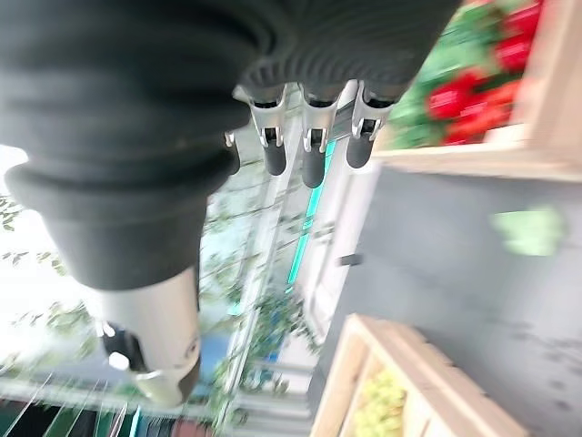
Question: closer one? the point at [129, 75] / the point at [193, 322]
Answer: The point at [129, 75].

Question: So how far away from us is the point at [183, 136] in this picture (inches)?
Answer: About 2.0 in.

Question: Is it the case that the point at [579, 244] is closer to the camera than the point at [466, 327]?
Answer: Yes.

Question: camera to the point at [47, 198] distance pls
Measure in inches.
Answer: About 2.0 in.

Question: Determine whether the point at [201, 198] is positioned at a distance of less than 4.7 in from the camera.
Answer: Yes.

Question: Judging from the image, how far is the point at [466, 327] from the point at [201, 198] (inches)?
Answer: About 17.8 in.

